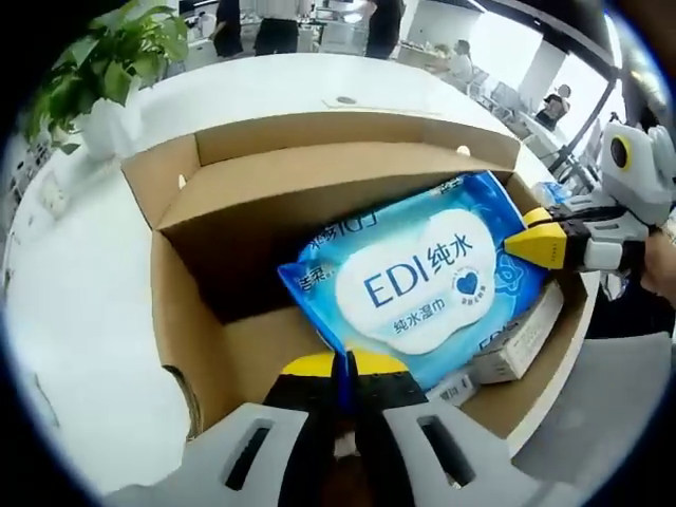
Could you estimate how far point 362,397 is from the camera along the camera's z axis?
2.64 inches

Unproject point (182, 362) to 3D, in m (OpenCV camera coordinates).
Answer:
(-0.065, 0.045, 0.063)

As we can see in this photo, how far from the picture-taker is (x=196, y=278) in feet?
0.36

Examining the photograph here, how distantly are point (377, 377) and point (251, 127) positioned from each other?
0.24m

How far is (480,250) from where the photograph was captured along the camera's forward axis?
130 millimetres

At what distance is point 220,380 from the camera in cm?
9.2

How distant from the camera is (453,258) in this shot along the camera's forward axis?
0.13m

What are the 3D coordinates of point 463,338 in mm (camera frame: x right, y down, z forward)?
(74, 55, 118)

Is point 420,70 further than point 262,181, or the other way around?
point 420,70

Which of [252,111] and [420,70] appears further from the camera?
[420,70]

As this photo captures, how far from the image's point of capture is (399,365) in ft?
0.29

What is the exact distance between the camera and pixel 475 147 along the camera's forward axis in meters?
0.21

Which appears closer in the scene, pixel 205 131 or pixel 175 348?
pixel 175 348

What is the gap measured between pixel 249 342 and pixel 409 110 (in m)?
0.49

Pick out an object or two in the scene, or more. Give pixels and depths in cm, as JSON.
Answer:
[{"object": "wet-wipe pack", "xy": [417, 285], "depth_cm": 12.1}, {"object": "small cartons", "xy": [514, 341], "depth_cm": 10.7}]

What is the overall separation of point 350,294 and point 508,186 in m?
0.20

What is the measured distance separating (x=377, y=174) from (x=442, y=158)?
9.7cm

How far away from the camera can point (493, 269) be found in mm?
126
